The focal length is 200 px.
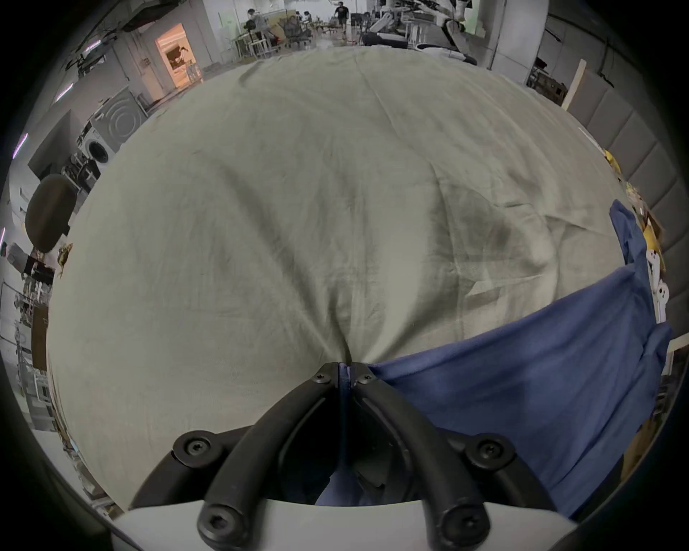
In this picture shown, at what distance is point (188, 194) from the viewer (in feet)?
0.45

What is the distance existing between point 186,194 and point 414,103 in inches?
10.03

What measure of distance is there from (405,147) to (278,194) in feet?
0.34

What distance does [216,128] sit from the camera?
0.572 ft

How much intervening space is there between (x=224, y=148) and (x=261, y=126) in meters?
0.04

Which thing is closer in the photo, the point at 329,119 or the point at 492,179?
the point at 492,179

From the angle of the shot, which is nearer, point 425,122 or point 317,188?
point 317,188

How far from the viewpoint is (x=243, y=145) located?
0.15 m

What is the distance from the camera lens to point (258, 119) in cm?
16.7

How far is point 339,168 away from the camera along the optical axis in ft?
0.42

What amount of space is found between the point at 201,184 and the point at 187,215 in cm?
3.0

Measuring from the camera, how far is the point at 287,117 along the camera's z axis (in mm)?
162

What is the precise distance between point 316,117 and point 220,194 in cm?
11.5

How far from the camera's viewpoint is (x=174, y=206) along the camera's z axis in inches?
5.23

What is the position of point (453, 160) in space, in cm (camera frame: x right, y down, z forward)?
(8.6, -9.2, 13.0)

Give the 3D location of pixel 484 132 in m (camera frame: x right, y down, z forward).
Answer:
(0.152, -0.158, 0.151)

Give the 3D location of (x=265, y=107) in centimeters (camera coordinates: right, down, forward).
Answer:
(-9.5, -20.2, 17.8)

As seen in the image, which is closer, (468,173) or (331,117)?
(468,173)

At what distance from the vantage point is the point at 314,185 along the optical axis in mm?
129

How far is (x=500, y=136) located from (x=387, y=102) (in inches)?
5.34

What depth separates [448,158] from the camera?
131 millimetres
